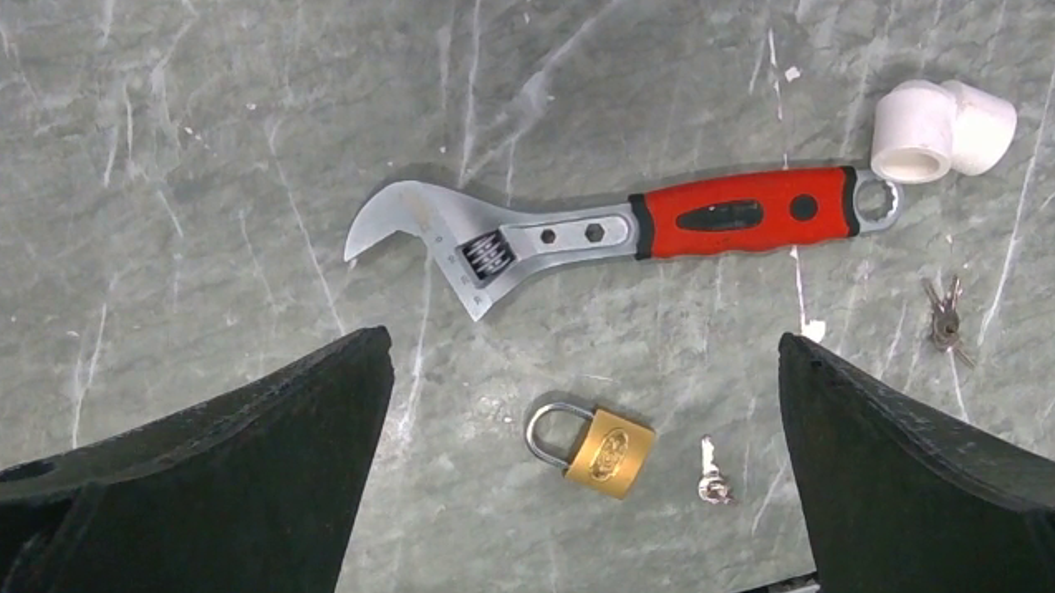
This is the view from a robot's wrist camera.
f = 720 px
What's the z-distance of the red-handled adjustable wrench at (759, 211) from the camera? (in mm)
324 mm
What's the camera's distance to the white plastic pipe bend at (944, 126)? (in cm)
31.1 cm
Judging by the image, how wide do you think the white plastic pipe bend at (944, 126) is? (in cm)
4.1 cm
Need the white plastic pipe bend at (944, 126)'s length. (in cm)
6.4 cm
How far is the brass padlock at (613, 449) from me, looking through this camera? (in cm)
33.1 cm
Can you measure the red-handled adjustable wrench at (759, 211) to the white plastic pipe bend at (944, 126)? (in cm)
8.8 cm
